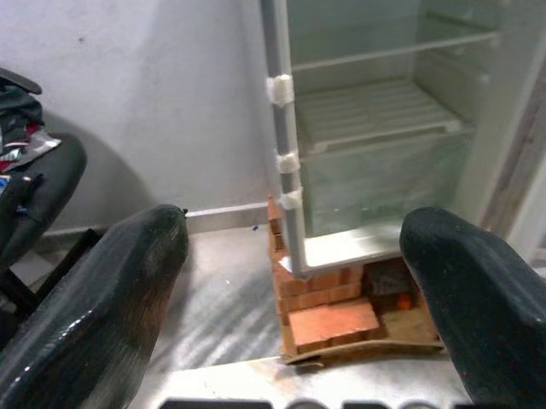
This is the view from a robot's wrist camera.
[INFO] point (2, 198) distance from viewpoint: 0.605 meters
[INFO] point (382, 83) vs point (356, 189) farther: point (382, 83)
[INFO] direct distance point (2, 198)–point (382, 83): 0.849 meters
